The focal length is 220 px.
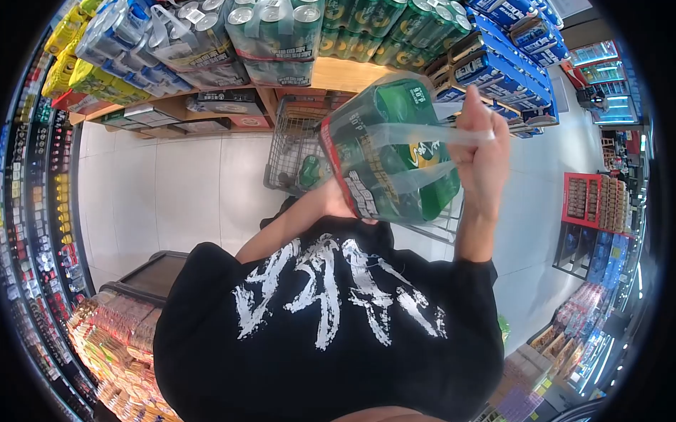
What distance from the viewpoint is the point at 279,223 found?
39.3 cm

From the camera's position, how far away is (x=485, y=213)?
8.92 inches

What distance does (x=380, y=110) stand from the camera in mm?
226

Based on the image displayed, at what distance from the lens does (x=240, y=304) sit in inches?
8.56

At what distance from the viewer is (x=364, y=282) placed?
31.4 cm

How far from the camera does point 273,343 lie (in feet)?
0.576

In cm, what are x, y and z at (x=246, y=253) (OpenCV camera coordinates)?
(-17.1, 8.0, 38.1)

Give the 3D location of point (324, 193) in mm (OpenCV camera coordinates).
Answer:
(-25, -33, 400)

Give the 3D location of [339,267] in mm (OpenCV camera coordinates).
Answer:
(2, 87, 325)

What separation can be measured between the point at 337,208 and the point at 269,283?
19.8cm

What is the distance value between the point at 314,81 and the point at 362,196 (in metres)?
0.497

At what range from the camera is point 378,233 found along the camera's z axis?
0.568 metres

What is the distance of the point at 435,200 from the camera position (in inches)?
10.89

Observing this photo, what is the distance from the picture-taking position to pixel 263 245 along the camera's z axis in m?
0.385
